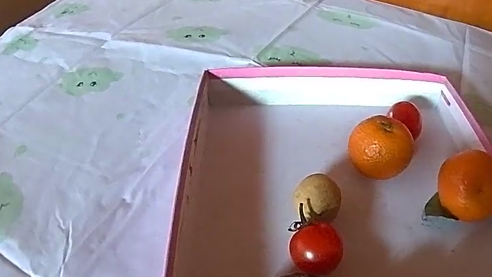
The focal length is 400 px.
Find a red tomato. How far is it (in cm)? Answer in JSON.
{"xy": [316, 248], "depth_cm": 18.3}
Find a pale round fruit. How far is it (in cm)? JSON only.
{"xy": [316, 192], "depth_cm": 20.4}
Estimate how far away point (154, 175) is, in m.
0.243
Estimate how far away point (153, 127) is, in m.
0.274
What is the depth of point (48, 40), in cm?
38.0
